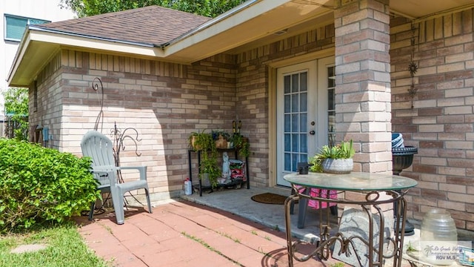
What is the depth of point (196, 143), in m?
5.137
